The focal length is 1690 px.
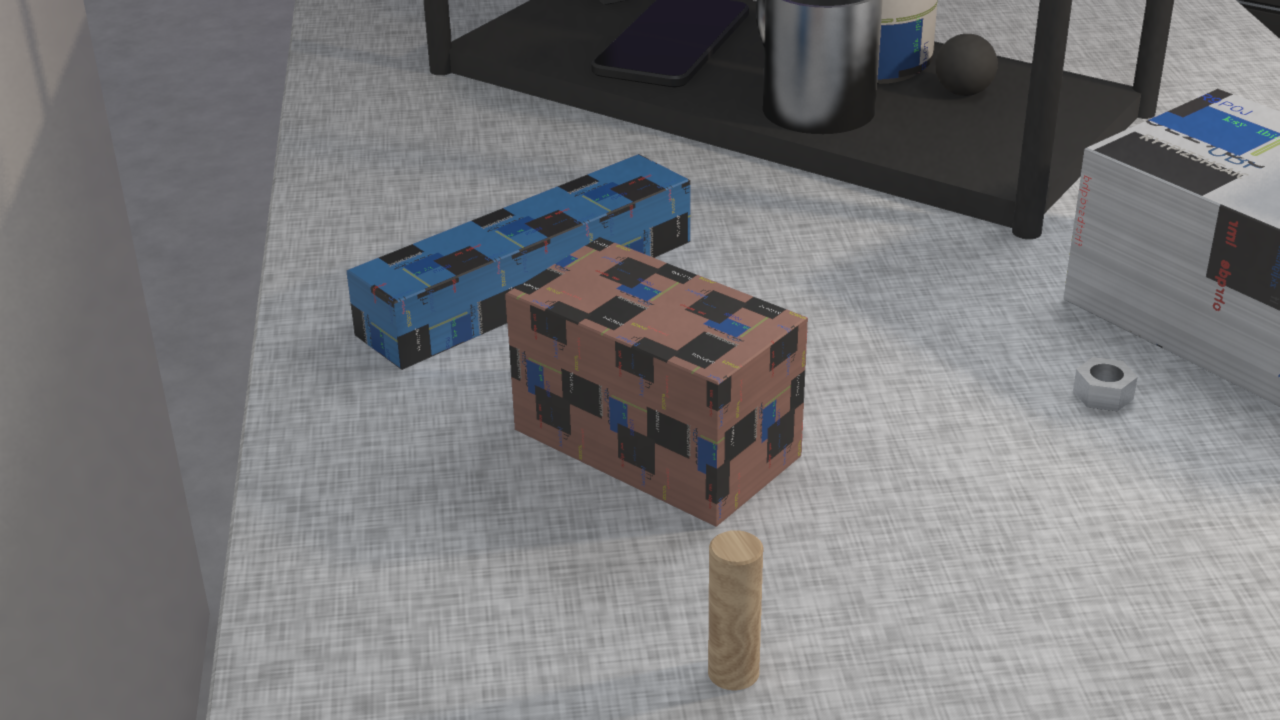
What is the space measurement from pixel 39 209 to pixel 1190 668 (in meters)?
0.974

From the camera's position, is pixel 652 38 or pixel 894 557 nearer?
pixel 894 557

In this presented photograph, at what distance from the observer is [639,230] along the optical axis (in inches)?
37.31

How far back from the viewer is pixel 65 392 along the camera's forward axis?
1359mm

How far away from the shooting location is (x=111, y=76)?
10.625ft

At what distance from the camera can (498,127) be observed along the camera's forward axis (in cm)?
111.4

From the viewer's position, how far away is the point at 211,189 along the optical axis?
2.840m

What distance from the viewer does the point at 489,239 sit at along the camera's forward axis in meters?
0.903

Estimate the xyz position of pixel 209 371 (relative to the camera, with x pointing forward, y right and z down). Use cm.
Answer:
(237.7, -60.5, 1.6)

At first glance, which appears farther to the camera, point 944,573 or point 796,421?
point 796,421

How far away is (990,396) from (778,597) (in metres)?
0.189

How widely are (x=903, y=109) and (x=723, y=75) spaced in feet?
0.417

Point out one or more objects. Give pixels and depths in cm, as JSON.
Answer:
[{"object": "cylinder", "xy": [734, 609], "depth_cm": 65.2}, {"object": "nut", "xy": [1105, 384], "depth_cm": 82.9}]

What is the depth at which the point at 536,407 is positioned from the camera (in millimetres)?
808

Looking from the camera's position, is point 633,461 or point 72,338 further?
point 72,338

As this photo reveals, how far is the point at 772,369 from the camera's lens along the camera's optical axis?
75.3 centimetres

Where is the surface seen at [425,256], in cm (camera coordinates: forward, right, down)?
(88.9, -11.3, -5.4)

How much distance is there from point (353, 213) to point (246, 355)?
144.8 centimetres
